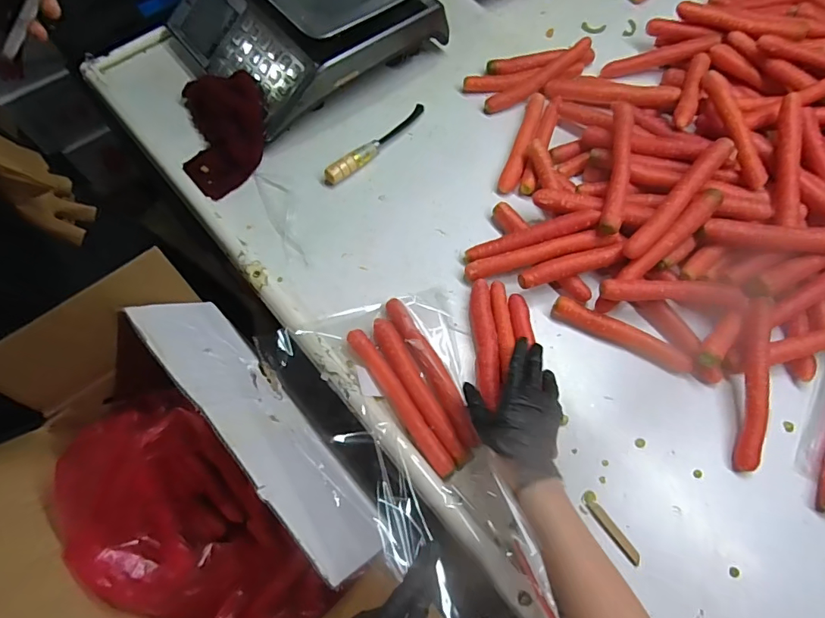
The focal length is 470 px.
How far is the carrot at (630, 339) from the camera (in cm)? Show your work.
Endpoints: (553, 305), (692, 367)
Real size ≈ 18.6 cm
Size in the image = √((692 − 553)² + (367 − 305)²) = 152 px
Distance from the camera = focal length × real size ÷ size in the image = 470 × 18.6 ÷ 152 = 57.5 cm
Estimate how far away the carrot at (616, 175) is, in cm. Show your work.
Endpoints: (626, 102), (610, 234)
Real size ≈ 17.0 cm
Size in the image = √((626 − 610)² + (234 − 102)²) = 133 px
Distance from the camera = focal length × real size ÷ size in the image = 470 × 17.0 ÷ 133 = 60.1 cm
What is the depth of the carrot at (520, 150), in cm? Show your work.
Endpoints: (538, 93), (504, 194)
Real size ≈ 15.7 cm
Size in the image = √((538 − 504)² + (194 − 93)²) = 107 px
Distance from the camera = focal length × real size ÷ size in the image = 470 × 15.7 ÷ 107 = 69.0 cm
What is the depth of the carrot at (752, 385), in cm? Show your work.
Endpoints: (761, 297), (747, 474)
Real size ≈ 19.5 cm
Size in the image = √((761 − 747)² + (474 − 297)²) = 178 px
Distance from the camera = focal length × real size ÷ size in the image = 470 × 19.5 ÷ 178 = 51.5 cm
